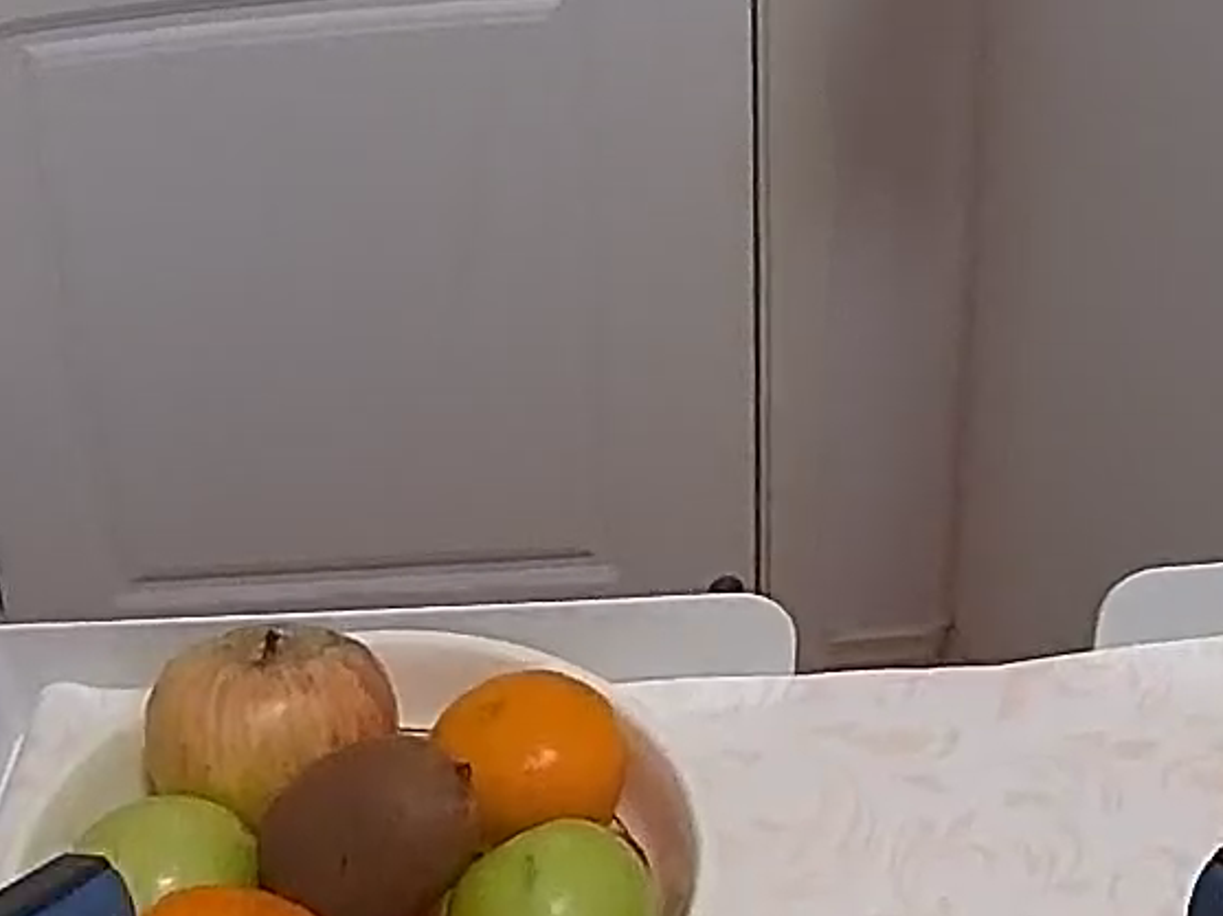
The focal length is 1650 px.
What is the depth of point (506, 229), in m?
1.38
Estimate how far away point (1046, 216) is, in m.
1.19
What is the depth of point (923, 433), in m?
1.52
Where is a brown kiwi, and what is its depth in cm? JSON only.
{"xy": [372, 831], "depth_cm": 39.3}
